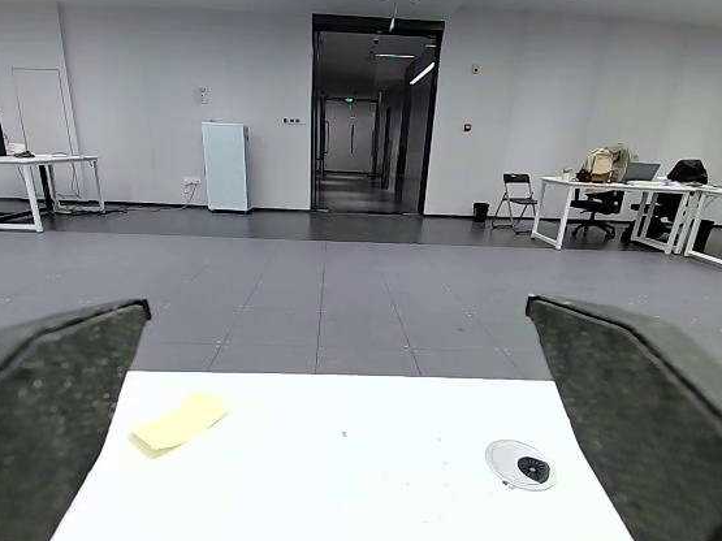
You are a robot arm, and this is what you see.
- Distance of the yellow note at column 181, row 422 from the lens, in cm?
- 38.7 cm.
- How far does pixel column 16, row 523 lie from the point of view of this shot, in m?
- 0.062 m.
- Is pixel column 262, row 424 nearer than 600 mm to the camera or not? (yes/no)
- Yes.
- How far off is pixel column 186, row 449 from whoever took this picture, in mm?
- 355 mm.
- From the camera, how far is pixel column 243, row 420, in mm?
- 398 mm.
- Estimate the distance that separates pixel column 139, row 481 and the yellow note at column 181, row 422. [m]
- 0.074 m.
